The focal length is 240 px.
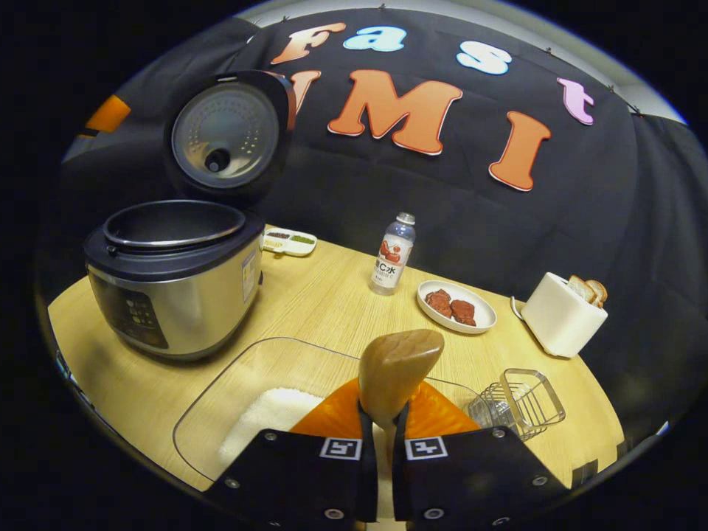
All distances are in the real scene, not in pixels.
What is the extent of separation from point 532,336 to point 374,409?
556 millimetres

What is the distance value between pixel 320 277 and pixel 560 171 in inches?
31.64

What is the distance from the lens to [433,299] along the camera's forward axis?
1.634 ft

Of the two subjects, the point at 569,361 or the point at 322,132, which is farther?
the point at 322,132

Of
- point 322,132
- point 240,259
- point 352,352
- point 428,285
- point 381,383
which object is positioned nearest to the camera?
point 381,383

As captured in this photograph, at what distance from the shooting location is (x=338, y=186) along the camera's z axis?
690 mm

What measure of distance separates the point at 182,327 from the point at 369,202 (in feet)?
2.034

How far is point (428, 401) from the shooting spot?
95 mm

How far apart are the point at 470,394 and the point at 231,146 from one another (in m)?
0.533

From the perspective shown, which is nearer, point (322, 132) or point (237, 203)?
point (237, 203)

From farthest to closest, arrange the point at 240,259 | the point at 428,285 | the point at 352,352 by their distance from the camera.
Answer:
the point at 428,285
the point at 352,352
the point at 240,259

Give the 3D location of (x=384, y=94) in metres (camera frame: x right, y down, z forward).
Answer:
(0.070, -0.580, 0.528)

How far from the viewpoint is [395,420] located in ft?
0.283

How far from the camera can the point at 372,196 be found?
67.9cm

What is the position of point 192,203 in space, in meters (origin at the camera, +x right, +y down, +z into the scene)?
(-0.267, -0.114, 0.309)

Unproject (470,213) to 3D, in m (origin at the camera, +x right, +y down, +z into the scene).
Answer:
(0.336, -0.176, 0.620)

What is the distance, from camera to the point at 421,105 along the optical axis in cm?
51.8

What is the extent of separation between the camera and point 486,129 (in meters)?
0.498

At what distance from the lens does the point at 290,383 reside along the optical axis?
9.31 inches

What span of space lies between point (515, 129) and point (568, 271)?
0.573 metres

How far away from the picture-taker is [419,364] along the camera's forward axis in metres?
0.082

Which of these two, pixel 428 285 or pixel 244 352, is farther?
pixel 428 285

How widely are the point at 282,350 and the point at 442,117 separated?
74.0 cm
